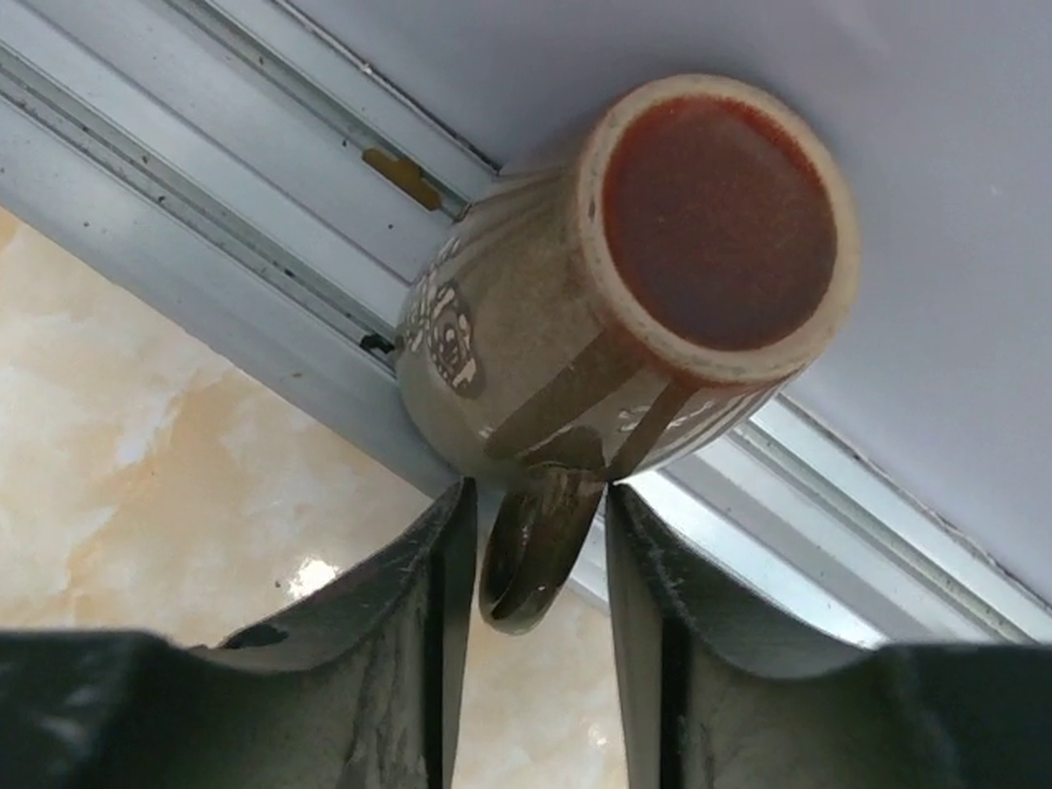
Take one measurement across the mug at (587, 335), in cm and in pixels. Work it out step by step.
True size ≈ 8.5 cm
Endpoints: (451, 465), (808, 128)
Size in the image = √((808 − 451)² + (465 − 128)²) = 491 px
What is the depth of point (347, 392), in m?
0.155
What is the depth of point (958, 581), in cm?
23.0
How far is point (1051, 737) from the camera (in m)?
0.032
